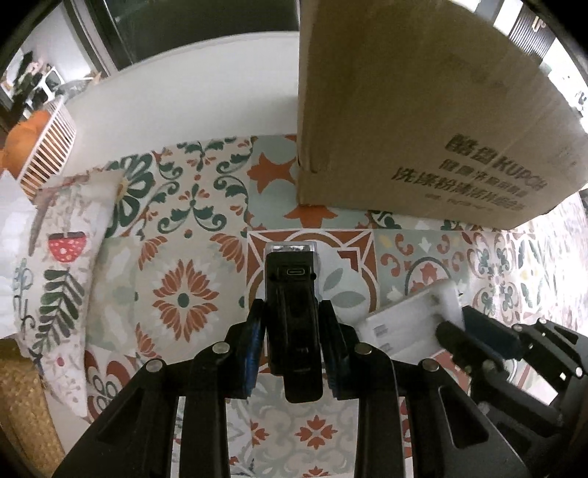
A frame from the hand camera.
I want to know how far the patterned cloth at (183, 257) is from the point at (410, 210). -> approx. 17.4 cm
